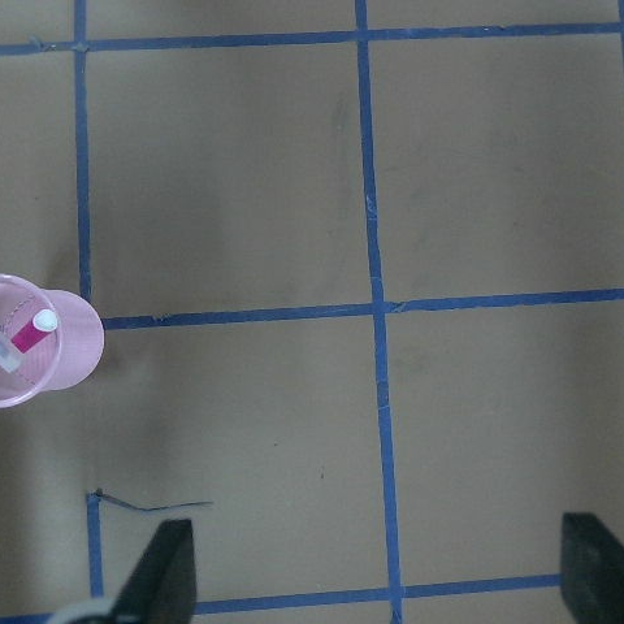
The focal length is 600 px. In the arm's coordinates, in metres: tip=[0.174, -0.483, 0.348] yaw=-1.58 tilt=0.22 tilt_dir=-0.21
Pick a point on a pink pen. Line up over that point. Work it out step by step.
Pink pen: at (42, 325)
Where the gripper would land: (327, 425)
Gap right in the picture ~ -0.189 m
Gap up in the picture ~ 0.077 m
Picture right, in the arm's axes = (cos(yaw), sin(yaw)) = (cos(-1.58), sin(-1.58)) = (-0.009, -1.000)
Picture up, in the arm's axes = (-sin(yaw), cos(yaw)) = (1.000, -0.009)
Move = gap right * picture right + gap up * picture up = -0.189 * (-0.009, -1.000) + 0.077 * (1.000, -0.009) = (0.079, 0.188) m
Goal = tip + move = (0.174, -0.483) + (0.079, 0.188) = (0.253, -0.295) m
Length of the move = sqrt(0.079**2 + 0.188**2) = 0.204 m
Already lined up (within 0.02 m)? 0.204 >= 0.02, so no
